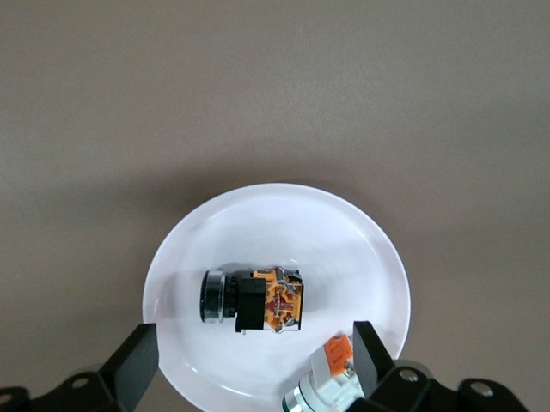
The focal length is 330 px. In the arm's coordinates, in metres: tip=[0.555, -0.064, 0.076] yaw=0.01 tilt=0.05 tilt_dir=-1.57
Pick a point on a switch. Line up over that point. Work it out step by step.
Switch: pixel (254, 299)
Where the gripper would land: (259, 283)
Error right in the picture ≈ -0.003 m
Error up in the picture ≈ -0.010 m
Picture right, in the arm's axes = (cos(yaw), sin(yaw)) = (cos(0.01), sin(0.01)) = (1.000, 0.010)
Picture up, in the arm's axes = (-sin(yaw), cos(yaw)) = (-0.010, 1.000)
Move = error right × picture right + error up × picture up = -0.003 × (1.000, 0.010) + (-0.010) × (-0.010, 1.000) = (-0.003, -0.010) m
Goal = tip + move = (0.555, -0.064) + (-0.003, -0.010) = (0.552, -0.074) m
Length of the move = √((-0.003)² + (-0.010)²) = 0.010 m
Lined up before the move (within 0.02 m)? 0.010 < 0.02, so yes
